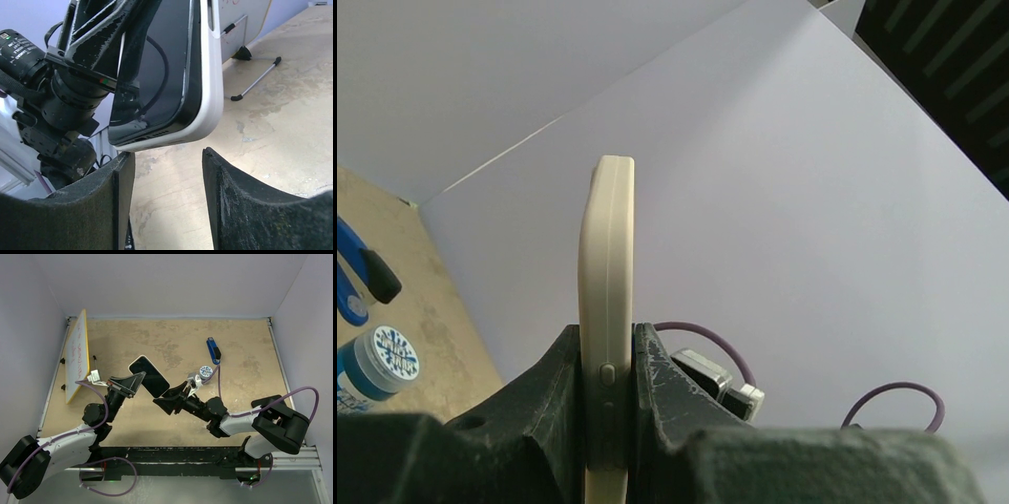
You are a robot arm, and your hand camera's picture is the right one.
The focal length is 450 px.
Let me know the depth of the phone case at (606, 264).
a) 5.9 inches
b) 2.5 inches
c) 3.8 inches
c
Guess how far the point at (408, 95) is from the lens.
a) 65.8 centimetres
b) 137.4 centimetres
a
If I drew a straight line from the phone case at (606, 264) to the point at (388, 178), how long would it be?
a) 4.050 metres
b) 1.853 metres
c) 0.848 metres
c
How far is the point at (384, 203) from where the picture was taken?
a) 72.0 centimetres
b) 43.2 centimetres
a
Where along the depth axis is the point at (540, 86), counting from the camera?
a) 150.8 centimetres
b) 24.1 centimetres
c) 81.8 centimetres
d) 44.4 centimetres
c
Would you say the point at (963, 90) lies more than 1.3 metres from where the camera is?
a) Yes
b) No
a
